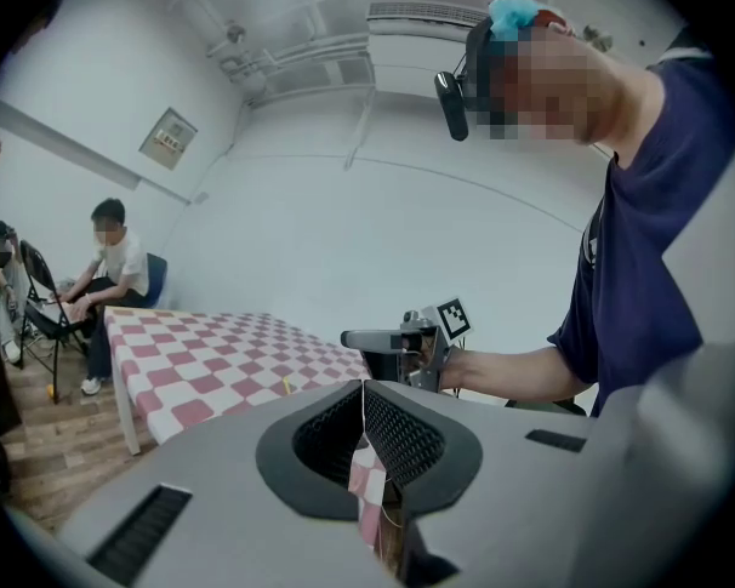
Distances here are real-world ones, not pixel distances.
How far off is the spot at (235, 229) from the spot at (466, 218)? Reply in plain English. The distance separating the spot at (466, 218) and the spot at (235, 229) is roughly 190.6 centimeters.
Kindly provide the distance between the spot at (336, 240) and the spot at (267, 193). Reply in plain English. Between the spot at (336, 240) and the spot at (267, 193), the distance is 88.4 centimeters.
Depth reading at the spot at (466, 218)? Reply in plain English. The distance between the lens and the spot at (466, 218) is 107.6 centimeters.
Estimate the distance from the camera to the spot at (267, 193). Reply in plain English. In camera coordinates, the spot at (267, 193) has a depth of 138.6 centimeters.
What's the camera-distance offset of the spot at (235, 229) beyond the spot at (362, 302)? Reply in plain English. Along the optical axis, the spot at (235, 229) is offset behind the spot at (362, 302) by 25.8 centimeters.
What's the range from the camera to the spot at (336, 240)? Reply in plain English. The camera is separated from the spot at (336, 240) by 122.0 centimeters.
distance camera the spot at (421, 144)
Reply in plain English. The depth of the spot at (421, 144) is 117.0 centimeters.
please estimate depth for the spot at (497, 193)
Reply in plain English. The z-distance from the camera to the spot at (497, 193) is 104.4 centimeters.
